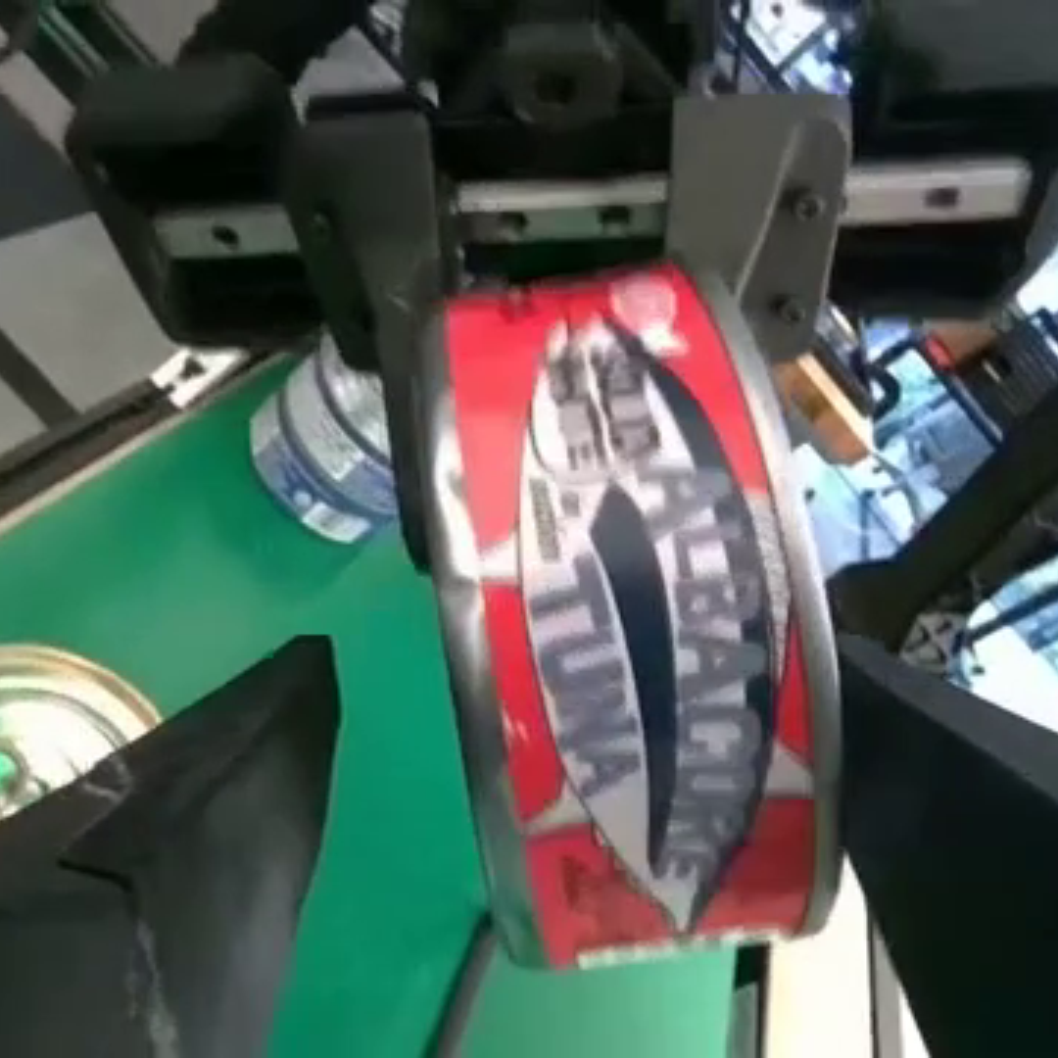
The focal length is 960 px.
<question>Would someone who claims the gold-lidded round tin at (16, 715) lies left of the image centre be mistaken?
a. yes
b. no</question>
<answer>b</answer>
<question>Hit the gold-lidded round tin at (16, 715) sideways toward the farthest side edge of the frame. Which way is that, left or right?
a. right
b. left</question>
<answer>a</answer>
